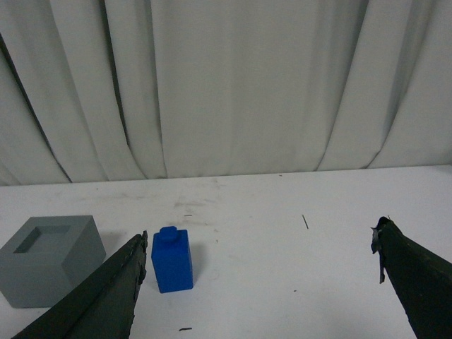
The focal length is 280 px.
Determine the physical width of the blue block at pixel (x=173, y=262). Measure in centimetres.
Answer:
~4.8 centimetres.
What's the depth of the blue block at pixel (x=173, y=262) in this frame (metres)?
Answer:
~0.347 metres.
